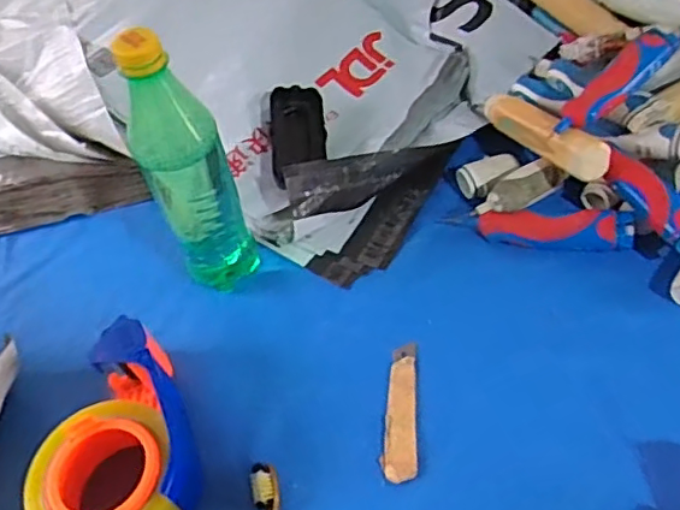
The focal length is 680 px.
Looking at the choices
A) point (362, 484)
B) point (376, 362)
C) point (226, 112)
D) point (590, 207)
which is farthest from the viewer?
point (226, 112)

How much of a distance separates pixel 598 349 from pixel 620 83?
0.747ft

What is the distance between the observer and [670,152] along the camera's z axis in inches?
21.98

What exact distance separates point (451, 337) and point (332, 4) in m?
0.420

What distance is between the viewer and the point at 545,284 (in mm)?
555

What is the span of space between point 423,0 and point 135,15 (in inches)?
12.54

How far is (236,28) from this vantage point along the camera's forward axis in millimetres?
756

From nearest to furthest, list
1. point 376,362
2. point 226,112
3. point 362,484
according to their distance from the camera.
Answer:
point 362,484
point 376,362
point 226,112

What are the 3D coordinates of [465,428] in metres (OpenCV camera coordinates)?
(0.093, 0.129, 0.502)

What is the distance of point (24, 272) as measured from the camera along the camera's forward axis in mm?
634

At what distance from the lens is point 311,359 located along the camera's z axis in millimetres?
548

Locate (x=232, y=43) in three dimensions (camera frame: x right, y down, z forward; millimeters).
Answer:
(-115, -227, 745)

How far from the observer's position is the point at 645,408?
0.489 metres

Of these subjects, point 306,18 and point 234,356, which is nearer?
point 234,356

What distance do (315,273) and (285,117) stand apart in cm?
18.1

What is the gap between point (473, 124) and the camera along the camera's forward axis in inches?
26.28

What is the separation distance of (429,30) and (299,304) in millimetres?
347

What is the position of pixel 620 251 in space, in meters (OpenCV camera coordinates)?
(0.231, -0.002, 0.552)

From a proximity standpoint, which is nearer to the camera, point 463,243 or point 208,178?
point 208,178

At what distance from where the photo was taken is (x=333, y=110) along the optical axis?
0.696m

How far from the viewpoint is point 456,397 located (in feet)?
1.692

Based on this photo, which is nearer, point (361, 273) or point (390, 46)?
point (361, 273)

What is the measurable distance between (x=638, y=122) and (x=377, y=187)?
0.760 feet
